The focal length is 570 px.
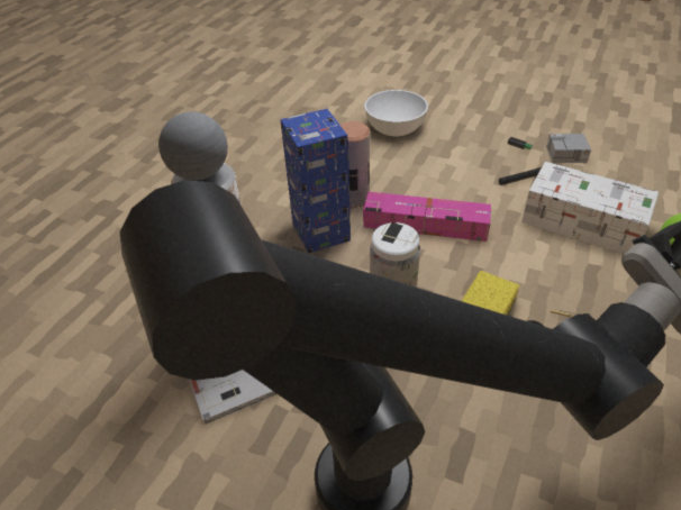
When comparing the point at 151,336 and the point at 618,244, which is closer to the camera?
the point at 151,336

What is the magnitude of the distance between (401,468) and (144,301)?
38.5 cm

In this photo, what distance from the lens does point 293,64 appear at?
131.3cm

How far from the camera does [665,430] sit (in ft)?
2.07

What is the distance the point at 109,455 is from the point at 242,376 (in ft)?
0.55

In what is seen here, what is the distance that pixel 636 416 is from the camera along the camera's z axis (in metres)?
0.51

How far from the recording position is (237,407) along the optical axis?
0.67 meters

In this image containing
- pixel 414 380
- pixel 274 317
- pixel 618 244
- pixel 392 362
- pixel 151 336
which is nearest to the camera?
pixel 151 336

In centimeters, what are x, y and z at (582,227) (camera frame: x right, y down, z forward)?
(35.7, -4.1, 83.9)

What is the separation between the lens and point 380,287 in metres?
0.36

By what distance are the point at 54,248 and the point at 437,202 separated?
59.6cm

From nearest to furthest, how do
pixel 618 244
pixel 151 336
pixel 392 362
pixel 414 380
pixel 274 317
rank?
pixel 151 336 < pixel 274 317 < pixel 392 362 < pixel 414 380 < pixel 618 244

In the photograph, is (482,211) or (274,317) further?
(482,211)

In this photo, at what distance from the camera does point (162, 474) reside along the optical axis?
0.61 m

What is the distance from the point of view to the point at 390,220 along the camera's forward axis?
34.34 inches

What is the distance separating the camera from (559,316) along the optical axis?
0.75 meters

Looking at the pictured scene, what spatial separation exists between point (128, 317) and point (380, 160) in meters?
0.51

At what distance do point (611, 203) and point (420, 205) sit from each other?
0.892ft

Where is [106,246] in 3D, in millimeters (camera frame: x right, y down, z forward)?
(-362, -13, 882)

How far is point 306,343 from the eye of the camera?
0.33 m

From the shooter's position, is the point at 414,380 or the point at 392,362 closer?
the point at 392,362

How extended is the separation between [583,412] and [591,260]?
1.320 ft

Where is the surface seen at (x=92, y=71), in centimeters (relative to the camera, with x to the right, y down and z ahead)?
(-57.5, -42.6, 132.1)
